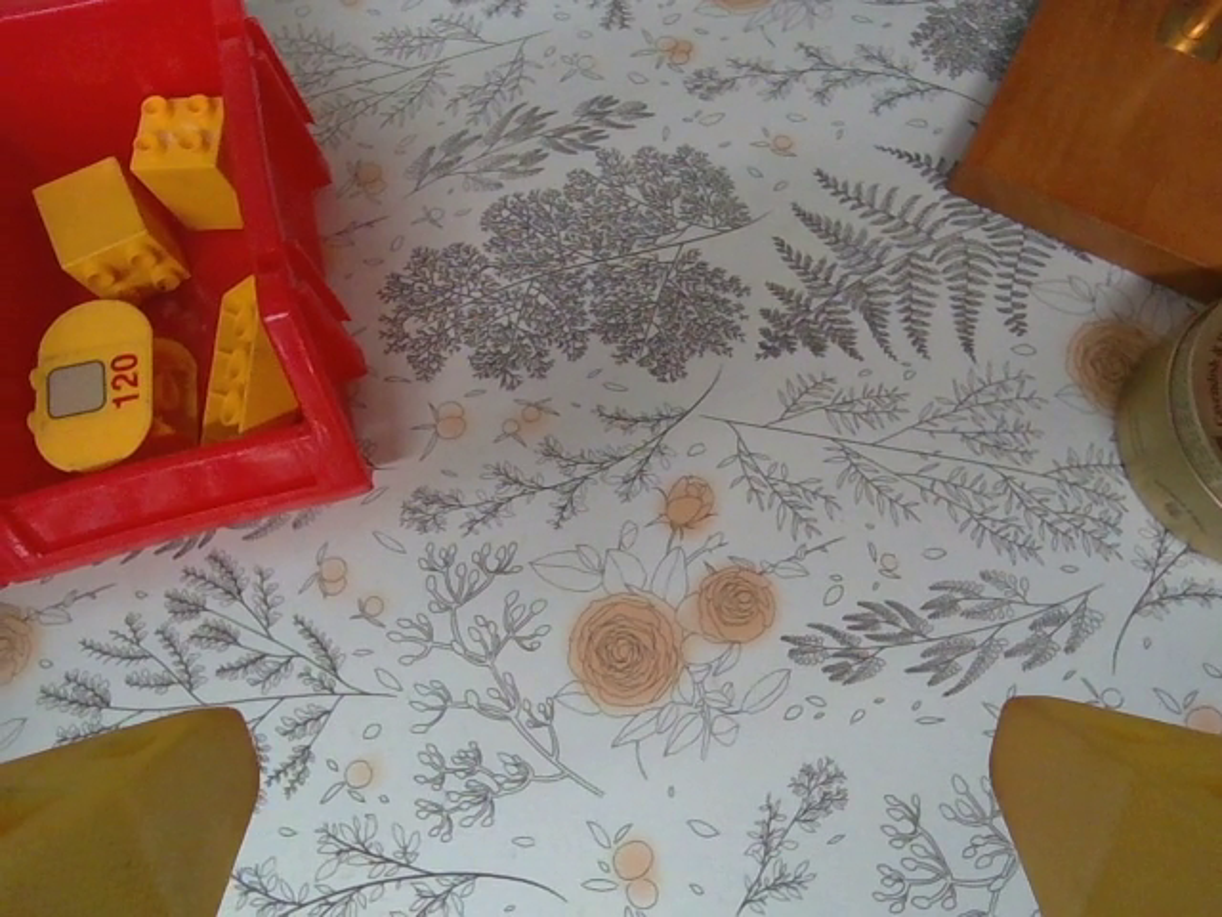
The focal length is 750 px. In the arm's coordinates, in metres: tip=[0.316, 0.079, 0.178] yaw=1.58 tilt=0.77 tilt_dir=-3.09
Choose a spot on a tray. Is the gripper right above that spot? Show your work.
Tray: at (193, 480)
Going straight down, the gripper lands at: (642, 724)
Error right in the image: about -0.139 m
Error up in the image: about 0.074 m
Image right, in the arm's axes = (cos(yaw), sin(yaw)) = (cos(1.58), sin(1.58)) = (-0.009, 1.000)
Image up, in the arm's axes = (-sin(yaw), cos(yaw)) = (-1.000, -0.009)
Move = error right * image right + error up * image up = -0.139 * (-0.009, 1.000) + 0.074 * (-1.000, -0.009) = (-0.073, -0.140) m
New position = tip + move = (0.316, 0.079) + (-0.073, -0.140) = (0.243, -0.061) m
Length of the move = sqrt((-0.073)^2 + (-0.140)^2) = 0.158 m
Lined up (within 0.02 m)? 0.158 >= 0.02, so no
